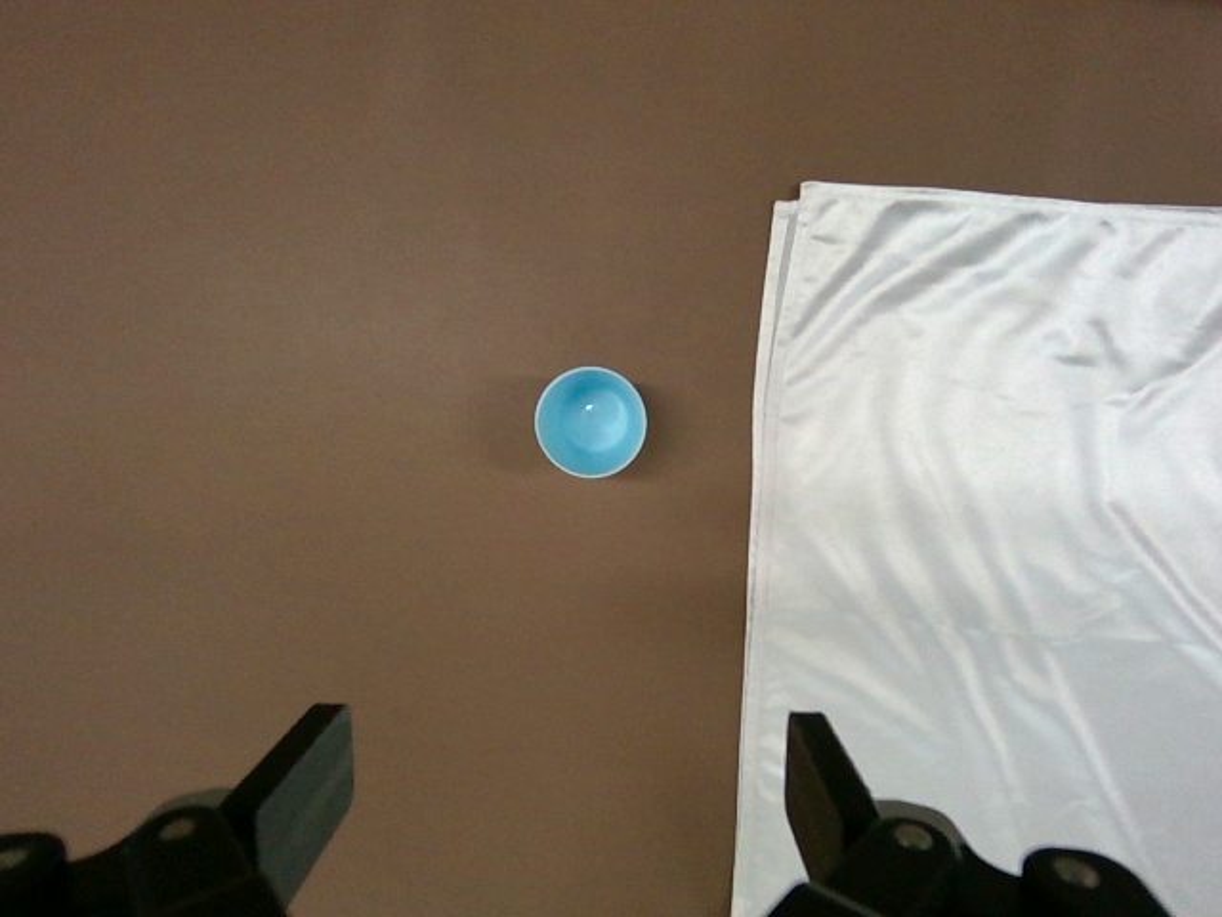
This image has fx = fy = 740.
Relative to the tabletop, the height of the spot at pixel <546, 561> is 0 mm.
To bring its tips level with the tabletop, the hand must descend 435 mm.
